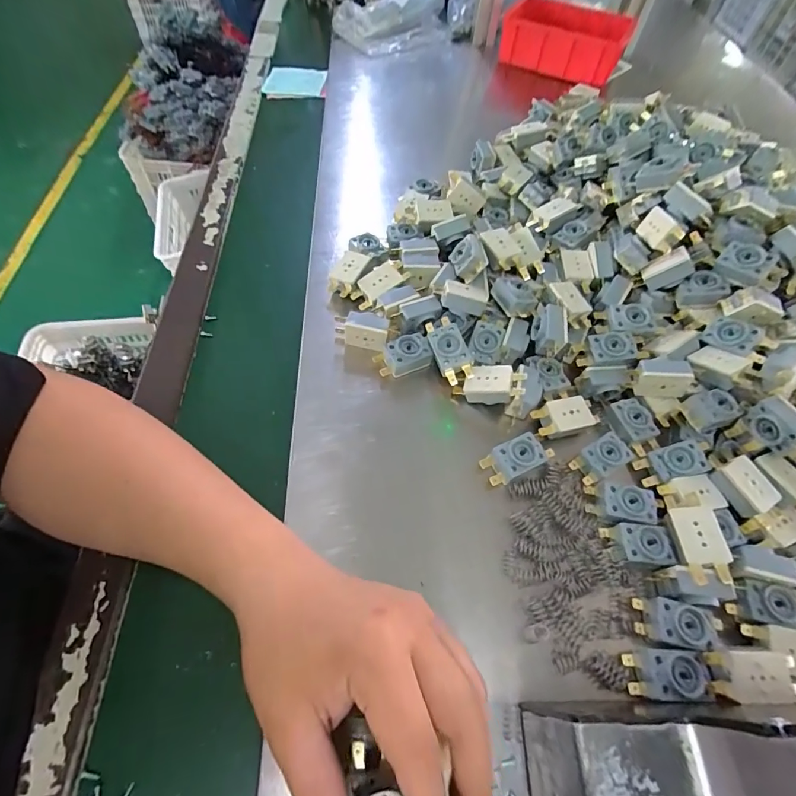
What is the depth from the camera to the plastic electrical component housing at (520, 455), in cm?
33.2
